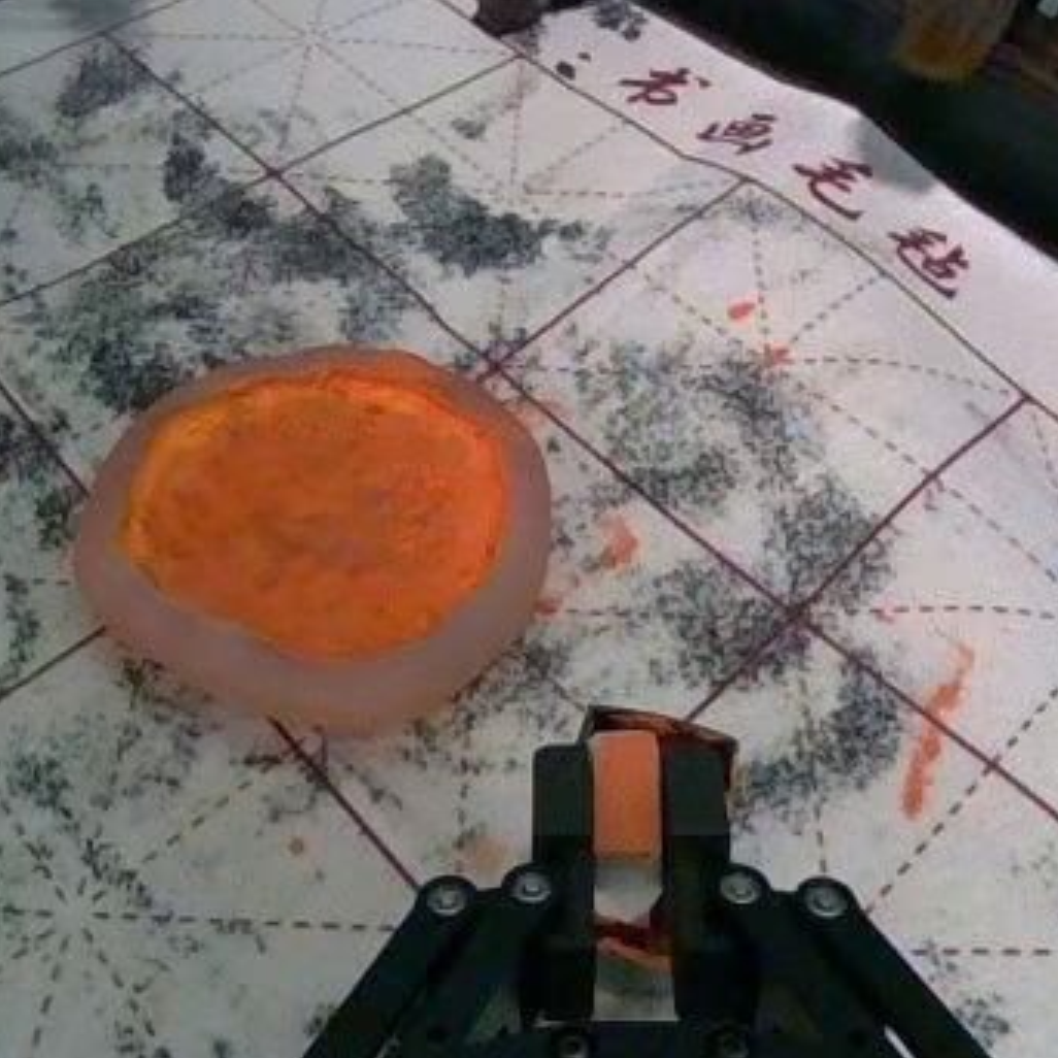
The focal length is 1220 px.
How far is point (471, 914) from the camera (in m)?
0.132
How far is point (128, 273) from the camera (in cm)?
32.9
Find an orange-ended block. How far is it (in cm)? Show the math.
Pixel: (626, 799)
Opposite edges: (624, 731), (624, 861)
Apparent span = 861 − 731 = 130 px
Physical span ≈ 1.6 cm
Distance = focal length × physical span / apparent span = 1220 × 1.6 / 130 = 15.0 cm
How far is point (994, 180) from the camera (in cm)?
36.8
